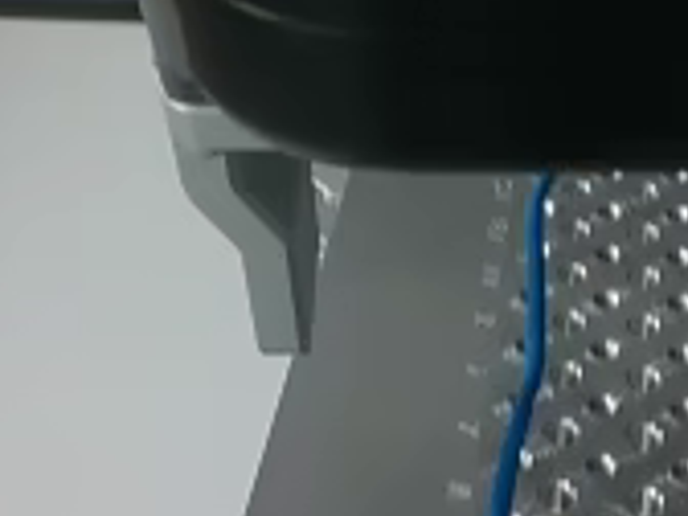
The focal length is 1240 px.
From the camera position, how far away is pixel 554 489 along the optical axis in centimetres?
28.9

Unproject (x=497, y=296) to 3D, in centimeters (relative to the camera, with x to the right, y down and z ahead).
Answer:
(4.2, 1.1, 34.2)

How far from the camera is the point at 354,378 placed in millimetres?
323

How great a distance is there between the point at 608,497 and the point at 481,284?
0.082 meters

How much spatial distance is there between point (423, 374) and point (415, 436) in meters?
0.021

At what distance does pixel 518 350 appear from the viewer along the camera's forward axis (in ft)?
1.070

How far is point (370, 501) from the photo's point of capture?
0.955 feet

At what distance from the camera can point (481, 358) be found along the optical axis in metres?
0.324

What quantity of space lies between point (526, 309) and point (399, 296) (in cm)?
3.6

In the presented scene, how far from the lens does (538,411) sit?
307 mm

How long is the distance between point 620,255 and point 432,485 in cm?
9.8

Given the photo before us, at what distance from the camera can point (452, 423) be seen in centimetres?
30.7

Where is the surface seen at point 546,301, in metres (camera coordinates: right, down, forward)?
(0.056, 0.012, 0.339)

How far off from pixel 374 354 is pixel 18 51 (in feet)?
4.175

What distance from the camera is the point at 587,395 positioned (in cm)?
31.0

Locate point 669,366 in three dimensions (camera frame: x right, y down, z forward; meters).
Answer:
(0.084, 0.028, 0.315)

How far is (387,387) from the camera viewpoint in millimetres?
319
